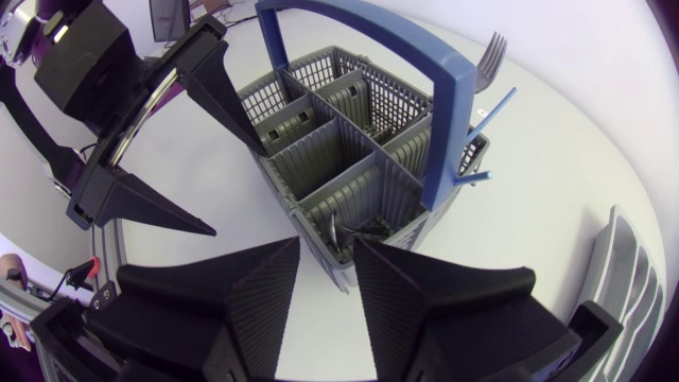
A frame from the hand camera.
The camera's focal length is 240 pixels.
Point (360, 307) and the fork at (490, 52) differ in depth, and the closer of them is the fork at (490, 52).
Between point (230, 25) and point (213, 151), the one more in the foreground is point (213, 151).
The picture puts point (288, 173) at a depth of 21.3cm.
